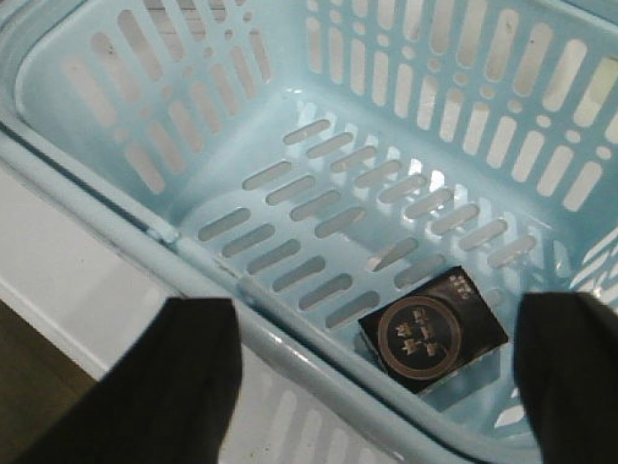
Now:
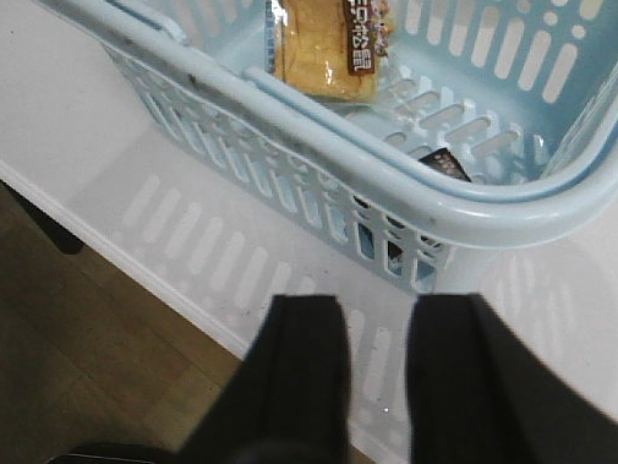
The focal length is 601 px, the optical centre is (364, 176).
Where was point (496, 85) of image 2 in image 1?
[513, 186]
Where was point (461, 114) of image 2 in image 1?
[477, 216]
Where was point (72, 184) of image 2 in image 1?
[67, 300]
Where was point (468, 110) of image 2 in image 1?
[483, 211]
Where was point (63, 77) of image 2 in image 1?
hidden
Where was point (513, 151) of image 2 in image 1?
[532, 260]
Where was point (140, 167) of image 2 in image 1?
[138, 279]
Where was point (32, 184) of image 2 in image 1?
[26, 300]
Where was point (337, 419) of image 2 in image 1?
on the gripper
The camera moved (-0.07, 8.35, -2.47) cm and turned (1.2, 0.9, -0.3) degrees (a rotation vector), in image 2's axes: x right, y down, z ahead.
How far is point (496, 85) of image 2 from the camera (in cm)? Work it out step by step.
Match in image 1: (513, 186)
Lens distortion: small
With the camera's turn undone = (513, 186) rotated by (-1.2, -0.9, 0.3) degrees = (503, 199)
Parallax in y = 199 - 85 = 114 px
Pixels from centre = 199 - 176 = 23 px
Depth = (focal length * move down - pixels from centre * move ahead) / parallax = (601 * 8.35 - 23 * (-2.47)) / 114 = (5018.35 - (-56.81)) / 114 = 5075.16 / 114 = 44.5 cm
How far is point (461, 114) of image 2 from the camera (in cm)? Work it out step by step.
Match in image 1: (477, 216)
Lens distortion: small
With the camera's turn undone = (477, 216) rotated by (-1.2, -0.9, 0.3) degrees = (467, 229)
Parallax in y = 229 - 114 = 115 px
Pixels from centre = 229 - 176 = 53 px
Depth = (focal length * move down - pixels from centre * move ahead) / parallax = (601 * 8.35 - 53 * (-2.47)) / 115 = (5018.35 - (-130.91)) / 115 = 5149.26 / 115 = 44.8 cm
